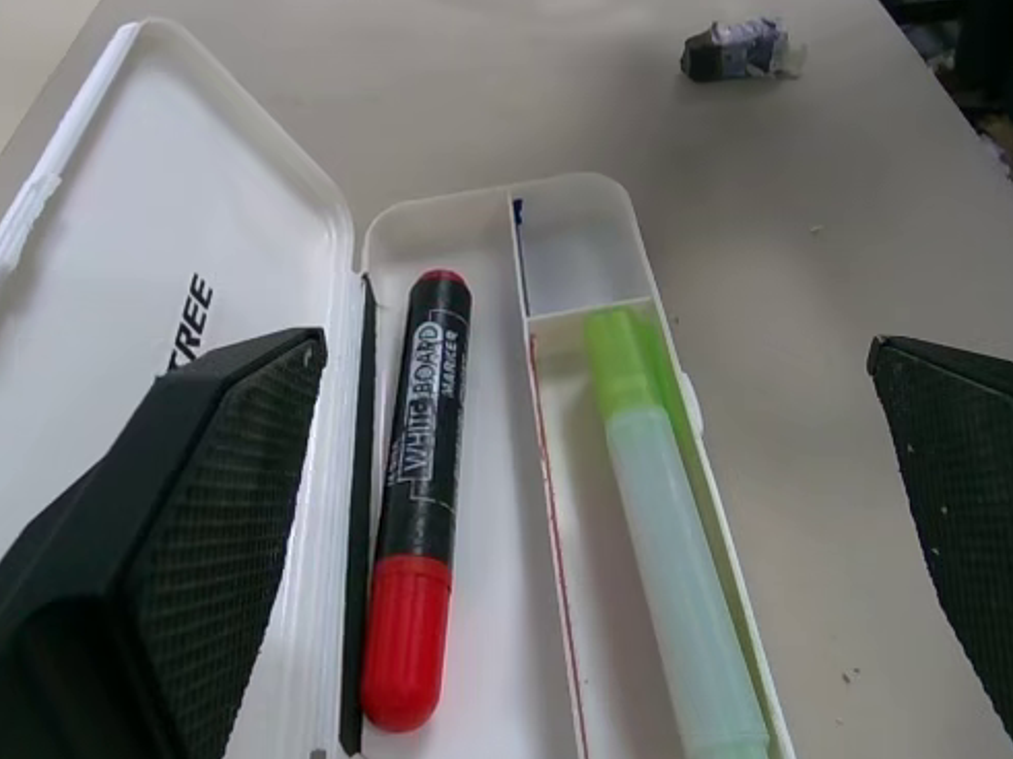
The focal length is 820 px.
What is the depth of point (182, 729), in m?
0.07
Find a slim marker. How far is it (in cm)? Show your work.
Location: (413, 524)
Endpoints: (385, 497), (454, 504)
Apparent size = √((454 - 385)² + (504 - 497)²) = 69 px
True size ≈ 1.6 cm
Depth = focal length × true size / apparent size = 820 × 1.6 / 69 = 19.0 cm
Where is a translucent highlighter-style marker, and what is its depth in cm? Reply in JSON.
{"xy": [671, 549], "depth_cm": 16.8}
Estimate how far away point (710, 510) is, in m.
0.18
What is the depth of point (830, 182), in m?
0.27
